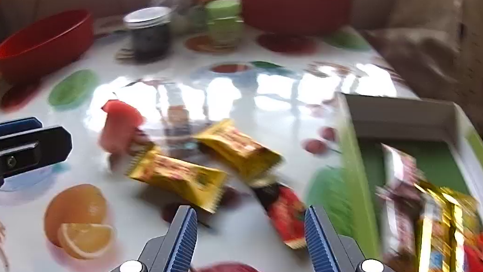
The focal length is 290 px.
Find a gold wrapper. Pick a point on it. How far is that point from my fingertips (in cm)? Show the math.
Where the fingertips would meet: pixel (250, 216), depth ~ 12.9 cm
Gold wrapper: pixel (240, 150), depth ~ 23.3 cm
Ahead = object depth - fingertip depth = 23.3 - 12.9 = 10.4 cm
Right of the fingertips ~ -0.7 cm
Down from the fingertips ~ -2.7 cm
Distance = sqrt(ahead**2 + right**2 + down**2) = sqrt(10.4**2 + (-0.7)**2 + (-2.7)**2) = 10.8 cm
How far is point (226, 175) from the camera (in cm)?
22.9
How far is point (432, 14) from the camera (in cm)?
58.3
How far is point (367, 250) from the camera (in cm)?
16.4
